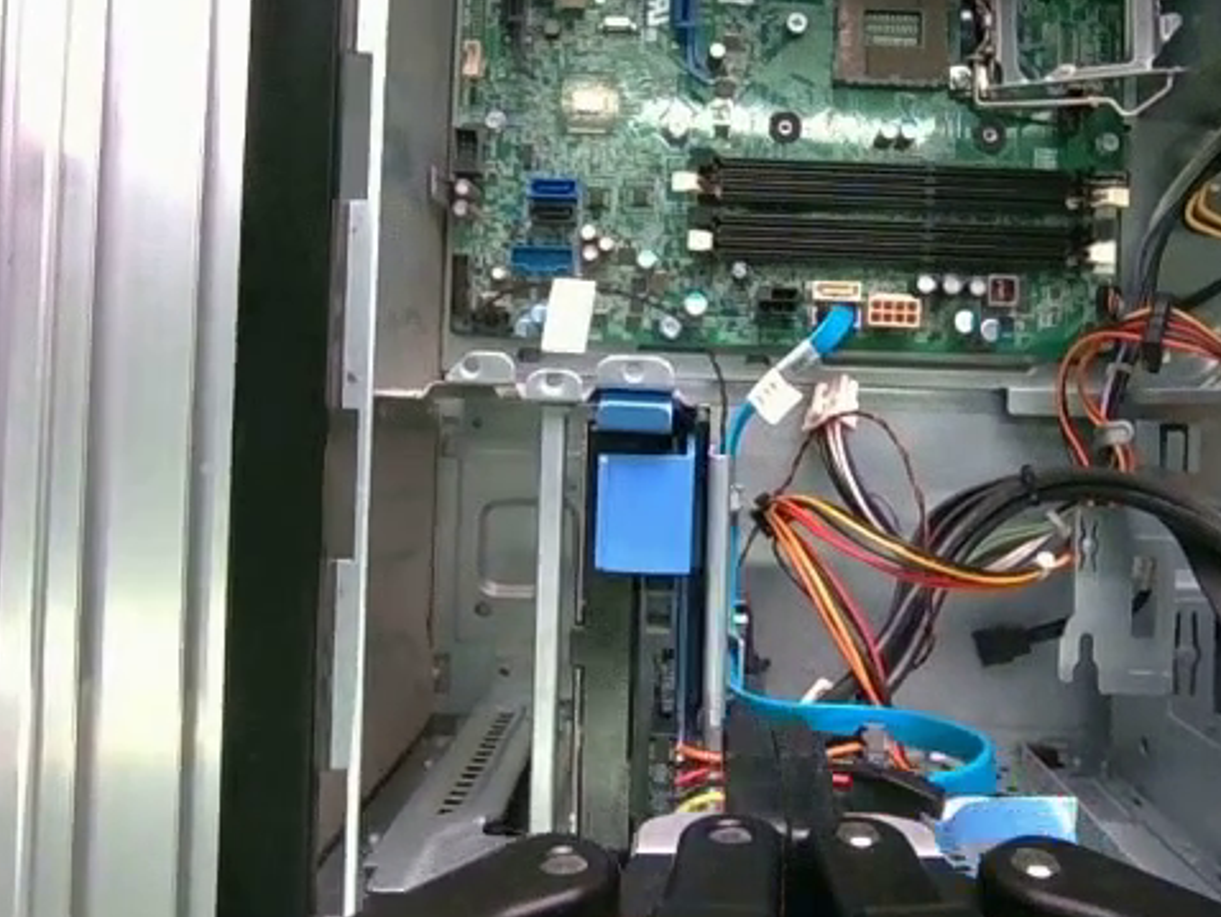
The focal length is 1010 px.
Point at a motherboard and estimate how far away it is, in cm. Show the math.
Pixel: (808, 11)
Edge pixels: (462, 40), (1151, 56)
Span in pixels = sqrt((1151 - 462)**2 + (56 - 40)**2) = 689 px
Real span ~ 24.3 cm
Depth = focal length * real span / span in pixels = 1010 * 24.3 / 689 = 35.6 cm
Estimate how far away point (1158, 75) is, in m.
0.34
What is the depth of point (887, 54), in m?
0.36
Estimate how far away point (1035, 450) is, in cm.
37.7
